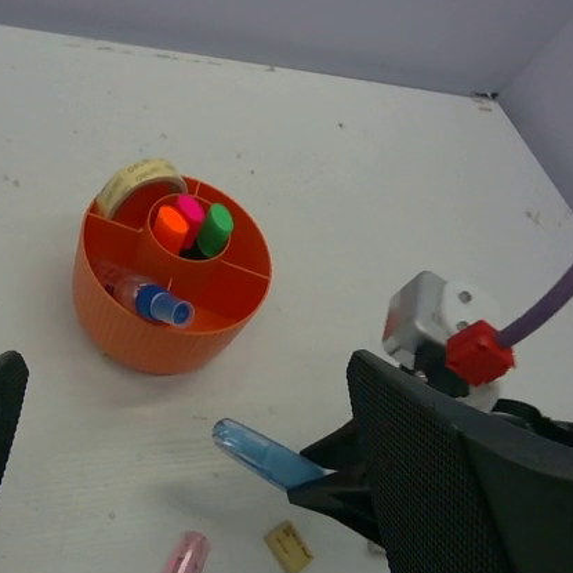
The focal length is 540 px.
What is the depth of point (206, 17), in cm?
70.0
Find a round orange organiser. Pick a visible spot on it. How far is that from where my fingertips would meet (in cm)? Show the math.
Where the fingertips would meet: at (180, 388), depth ~ 14.8 cm
Round orange organiser: at (227, 285), depth ~ 42.7 cm
Ahead = object depth - fingertip depth = 42.7 - 14.8 = 27.9 cm
Right of the fingertips ~ 2.1 cm
Down from the fingertips ~ -3.6 cm
Straight-line distance = sqrt(ahead**2 + right**2 + down**2) = sqrt(27.9**2 + 2.1**2 + (-3.6)**2) = 28.2 cm
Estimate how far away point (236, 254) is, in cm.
45.3
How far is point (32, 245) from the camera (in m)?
0.475
